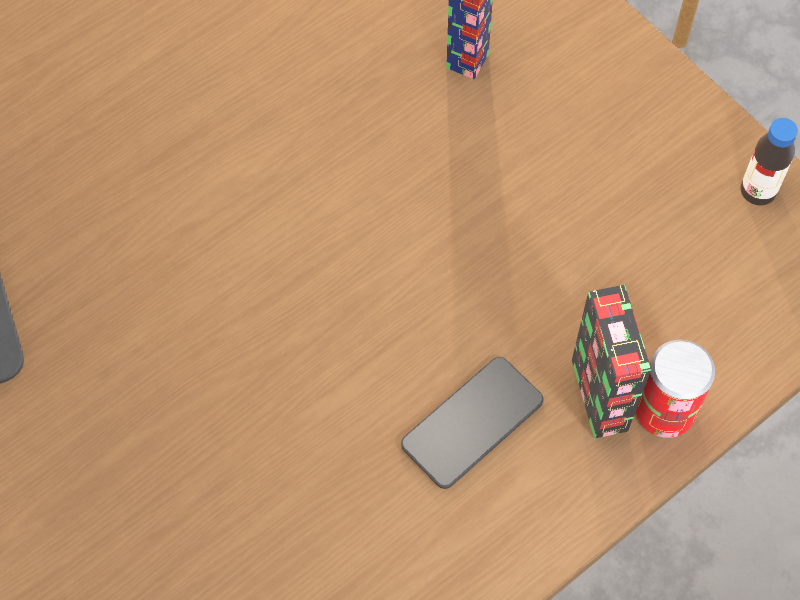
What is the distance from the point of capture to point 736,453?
2.360 metres

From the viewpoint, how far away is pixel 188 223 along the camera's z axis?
1.710 meters

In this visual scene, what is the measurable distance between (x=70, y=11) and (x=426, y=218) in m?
0.537

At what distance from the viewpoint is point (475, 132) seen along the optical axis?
1.760 m

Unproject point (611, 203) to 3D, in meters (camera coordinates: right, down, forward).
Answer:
(0.248, -0.113, 1.716)

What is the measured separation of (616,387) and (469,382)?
206 mm

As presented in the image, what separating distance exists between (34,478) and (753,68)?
5.371 feet

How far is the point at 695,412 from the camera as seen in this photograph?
153.6cm

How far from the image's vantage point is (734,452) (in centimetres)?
236.1

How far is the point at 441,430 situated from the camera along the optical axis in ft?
5.208

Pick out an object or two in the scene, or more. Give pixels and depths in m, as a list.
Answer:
- can [675, 388]: 1.483 m
- bottle [770, 162]: 1.629 m

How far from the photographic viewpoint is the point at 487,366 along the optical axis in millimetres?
1619

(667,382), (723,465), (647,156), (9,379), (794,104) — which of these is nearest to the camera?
(667,382)

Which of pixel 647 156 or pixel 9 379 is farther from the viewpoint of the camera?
pixel 647 156

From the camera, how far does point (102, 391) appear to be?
1620 mm

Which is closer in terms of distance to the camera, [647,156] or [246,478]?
[246,478]

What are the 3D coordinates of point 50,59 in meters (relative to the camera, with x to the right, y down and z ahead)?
(-0.433, -0.298, 1.812)

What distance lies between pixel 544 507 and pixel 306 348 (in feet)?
1.045
